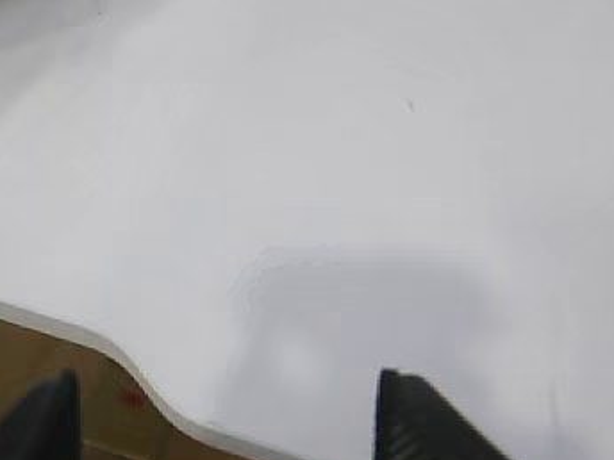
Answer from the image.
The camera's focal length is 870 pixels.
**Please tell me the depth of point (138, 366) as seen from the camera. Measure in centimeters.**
I'd say 35.2 centimeters.

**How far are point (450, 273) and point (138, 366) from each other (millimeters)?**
Around 141 millimeters.

